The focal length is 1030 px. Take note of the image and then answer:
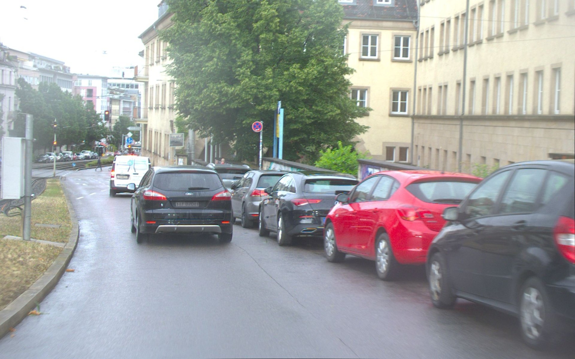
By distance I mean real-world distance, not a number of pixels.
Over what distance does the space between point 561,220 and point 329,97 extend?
39583 millimetres

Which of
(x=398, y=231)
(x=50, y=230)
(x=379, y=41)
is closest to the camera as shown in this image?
(x=398, y=231)

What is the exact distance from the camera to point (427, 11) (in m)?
72.1

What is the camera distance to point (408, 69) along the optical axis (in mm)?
72708

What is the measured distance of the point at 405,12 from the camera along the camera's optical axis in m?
72.4

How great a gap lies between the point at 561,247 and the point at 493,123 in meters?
43.9

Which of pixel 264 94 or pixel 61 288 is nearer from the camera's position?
pixel 61 288

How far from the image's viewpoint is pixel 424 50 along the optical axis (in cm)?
7261

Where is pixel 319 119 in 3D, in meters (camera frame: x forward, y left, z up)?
(46.46, -1.56, 2.52)

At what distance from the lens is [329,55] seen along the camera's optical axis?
47.1 metres

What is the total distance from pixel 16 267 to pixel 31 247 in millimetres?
2594

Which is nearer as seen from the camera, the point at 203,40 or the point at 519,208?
the point at 519,208

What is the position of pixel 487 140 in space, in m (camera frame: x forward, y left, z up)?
(52.53, -10.31, 1.81)

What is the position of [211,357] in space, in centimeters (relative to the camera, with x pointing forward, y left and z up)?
(813, 59, -143)

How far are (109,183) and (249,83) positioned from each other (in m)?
7.59

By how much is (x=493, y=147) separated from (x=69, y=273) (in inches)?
1561

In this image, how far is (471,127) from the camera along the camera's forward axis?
56.1 metres

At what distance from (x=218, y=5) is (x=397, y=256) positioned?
3312cm

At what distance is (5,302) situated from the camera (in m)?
10.1

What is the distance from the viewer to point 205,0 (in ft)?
167

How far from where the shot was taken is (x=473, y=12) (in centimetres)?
5734

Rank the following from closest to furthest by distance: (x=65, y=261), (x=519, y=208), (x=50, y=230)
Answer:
(x=519, y=208) → (x=65, y=261) → (x=50, y=230)

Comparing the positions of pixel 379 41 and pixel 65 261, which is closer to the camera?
pixel 65 261
